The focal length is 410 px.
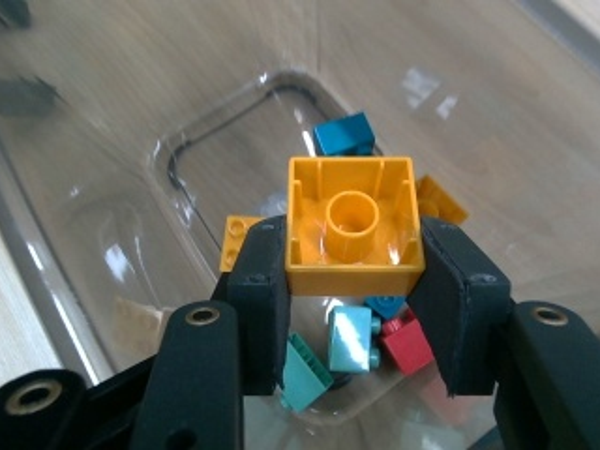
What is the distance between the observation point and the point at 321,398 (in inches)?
8.18

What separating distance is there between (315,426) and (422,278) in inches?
5.82

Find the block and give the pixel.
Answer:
[351, 225]

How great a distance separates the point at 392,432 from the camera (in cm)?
20.1

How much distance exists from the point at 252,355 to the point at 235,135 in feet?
0.661

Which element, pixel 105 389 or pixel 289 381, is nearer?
pixel 105 389

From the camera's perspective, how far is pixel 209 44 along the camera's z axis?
0.283m

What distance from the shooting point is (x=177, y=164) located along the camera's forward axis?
256 millimetres

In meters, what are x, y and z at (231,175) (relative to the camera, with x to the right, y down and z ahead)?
(-0.041, -0.030, 0.250)

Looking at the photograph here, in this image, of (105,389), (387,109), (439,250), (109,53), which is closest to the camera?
(105,389)

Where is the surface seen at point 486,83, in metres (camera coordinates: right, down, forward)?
(0.120, -0.091, 0.256)

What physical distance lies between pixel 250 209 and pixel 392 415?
136mm

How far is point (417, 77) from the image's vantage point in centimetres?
26.2

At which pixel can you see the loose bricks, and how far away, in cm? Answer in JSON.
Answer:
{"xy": [355, 338], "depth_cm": 19.6}

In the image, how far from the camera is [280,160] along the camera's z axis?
0.822ft

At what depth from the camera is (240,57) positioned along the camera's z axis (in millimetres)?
277

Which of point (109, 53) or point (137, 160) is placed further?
point (109, 53)

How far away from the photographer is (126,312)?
23.2 centimetres

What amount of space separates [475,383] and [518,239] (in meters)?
0.176
